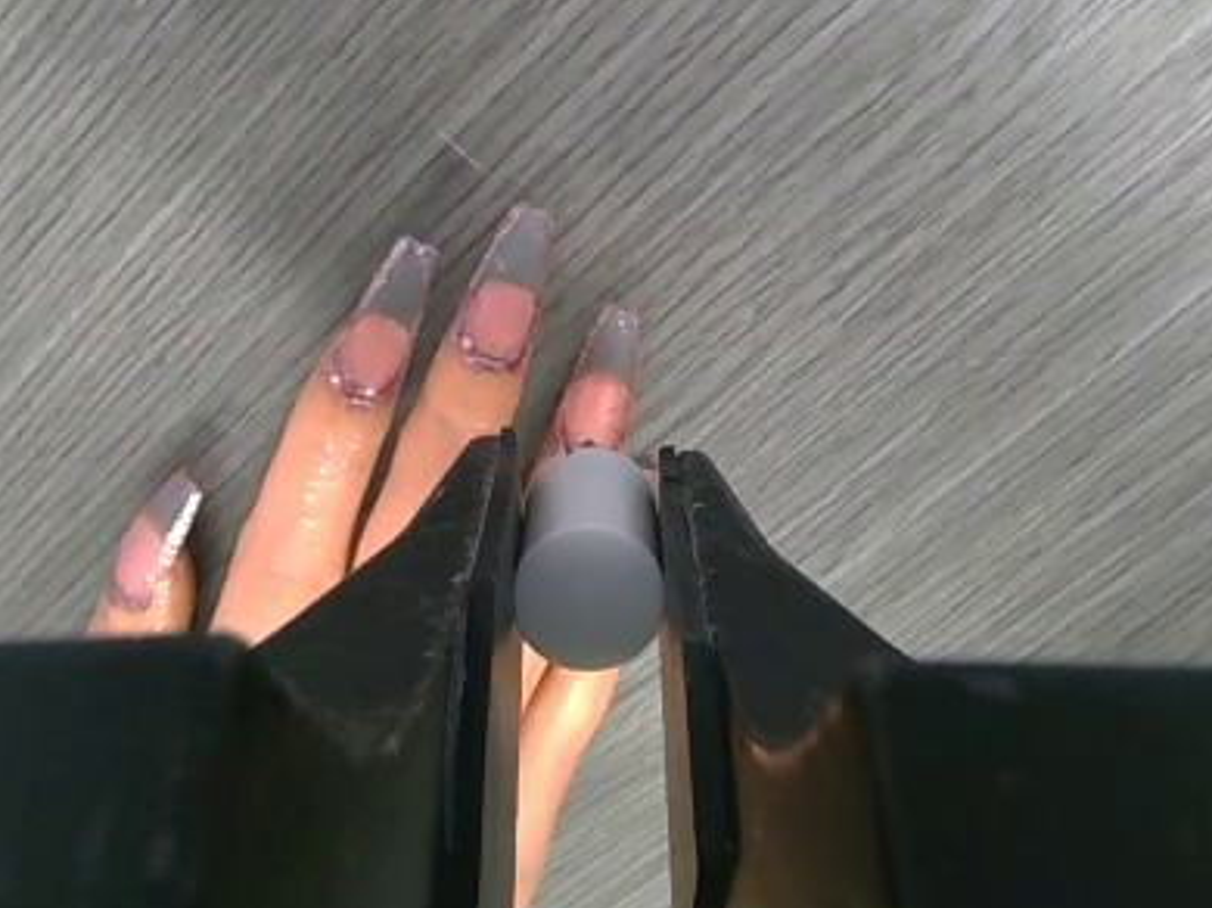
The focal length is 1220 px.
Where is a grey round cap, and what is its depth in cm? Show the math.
Pixel: (588, 579)
Edges: (588, 449), (588, 667)
Size in the image = 667 - 449 = 218 px
Actual size: about 2.4 cm
Distance from the camera = focal length * actual size / size in the image = 1220 * 2.4 / 218 = 13.4 cm
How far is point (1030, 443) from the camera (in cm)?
19.8
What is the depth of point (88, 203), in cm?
18.8
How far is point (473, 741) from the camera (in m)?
0.08
